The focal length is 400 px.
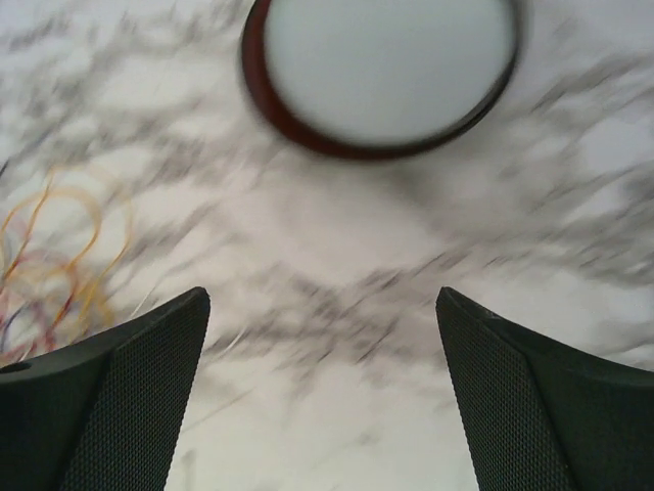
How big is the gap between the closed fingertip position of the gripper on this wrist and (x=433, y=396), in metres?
0.144

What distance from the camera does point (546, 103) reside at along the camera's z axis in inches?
10.78

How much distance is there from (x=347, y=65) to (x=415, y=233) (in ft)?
0.431

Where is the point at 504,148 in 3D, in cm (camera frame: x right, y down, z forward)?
(12.0, -6.8, 27.3)

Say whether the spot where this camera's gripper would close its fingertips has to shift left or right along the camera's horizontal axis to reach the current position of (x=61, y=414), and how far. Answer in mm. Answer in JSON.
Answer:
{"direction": "left", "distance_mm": 40}

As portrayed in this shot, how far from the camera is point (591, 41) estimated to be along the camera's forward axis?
277 millimetres

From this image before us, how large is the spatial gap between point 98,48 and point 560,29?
39.6 cm

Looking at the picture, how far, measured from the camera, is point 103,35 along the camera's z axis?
1.241 feet

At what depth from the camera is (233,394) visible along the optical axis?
0.277 metres

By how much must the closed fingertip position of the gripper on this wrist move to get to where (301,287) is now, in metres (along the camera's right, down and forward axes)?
(-0.013, 0.010, 0.134)

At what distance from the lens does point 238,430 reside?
27.1 centimetres

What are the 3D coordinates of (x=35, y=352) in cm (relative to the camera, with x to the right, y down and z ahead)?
(-23.6, 8.4, 31.9)

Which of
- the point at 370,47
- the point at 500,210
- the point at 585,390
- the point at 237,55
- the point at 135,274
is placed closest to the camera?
the point at 585,390

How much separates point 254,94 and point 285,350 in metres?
0.186

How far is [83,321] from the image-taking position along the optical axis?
0.315m

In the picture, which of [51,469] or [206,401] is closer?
[51,469]

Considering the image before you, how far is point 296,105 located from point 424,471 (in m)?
0.255

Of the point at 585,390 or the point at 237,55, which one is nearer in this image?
the point at 585,390

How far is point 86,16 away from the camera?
1.274ft

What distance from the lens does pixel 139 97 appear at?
0.352 meters

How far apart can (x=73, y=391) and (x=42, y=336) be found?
31.5 cm

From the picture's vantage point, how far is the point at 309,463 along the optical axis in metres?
0.256

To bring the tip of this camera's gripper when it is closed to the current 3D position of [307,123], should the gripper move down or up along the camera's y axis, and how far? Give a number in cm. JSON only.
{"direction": "up", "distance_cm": 10.5}

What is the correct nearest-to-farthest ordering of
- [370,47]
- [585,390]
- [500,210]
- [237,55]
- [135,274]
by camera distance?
1. [585,390]
2. [500,210]
3. [370,47]
4. [135,274]
5. [237,55]

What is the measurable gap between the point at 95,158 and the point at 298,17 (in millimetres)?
210

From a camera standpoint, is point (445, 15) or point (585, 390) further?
point (445, 15)

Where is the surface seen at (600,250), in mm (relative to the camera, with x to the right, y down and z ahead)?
(168, 2, 247)
